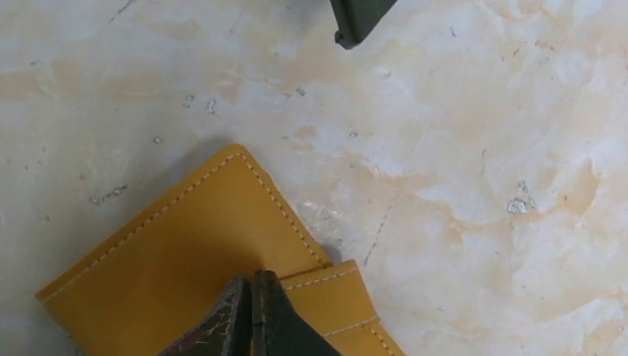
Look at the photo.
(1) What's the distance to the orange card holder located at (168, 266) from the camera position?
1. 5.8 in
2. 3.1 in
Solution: 1. 5.8 in
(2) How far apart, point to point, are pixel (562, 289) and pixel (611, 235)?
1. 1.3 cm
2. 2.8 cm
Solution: 2. 2.8 cm
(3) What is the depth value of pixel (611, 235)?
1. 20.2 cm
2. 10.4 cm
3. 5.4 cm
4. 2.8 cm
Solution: 1. 20.2 cm
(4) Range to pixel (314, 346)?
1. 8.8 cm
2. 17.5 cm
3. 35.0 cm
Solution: 1. 8.8 cm
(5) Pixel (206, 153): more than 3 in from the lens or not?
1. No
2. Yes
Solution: 2. Yes
